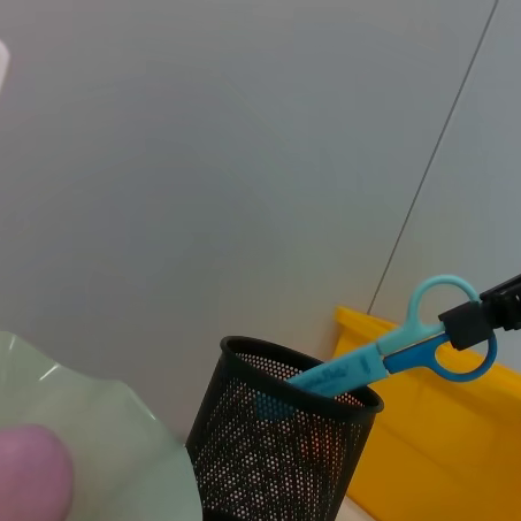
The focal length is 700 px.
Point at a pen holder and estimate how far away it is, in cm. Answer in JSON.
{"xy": [274, 472], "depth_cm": 29.9}
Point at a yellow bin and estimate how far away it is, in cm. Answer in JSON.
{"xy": [489, 465], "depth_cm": 41.3}
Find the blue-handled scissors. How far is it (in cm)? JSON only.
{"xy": [410, 347], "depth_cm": 33.0}
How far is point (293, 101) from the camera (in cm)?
45.1
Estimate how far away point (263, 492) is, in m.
0.30
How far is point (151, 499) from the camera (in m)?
0.27
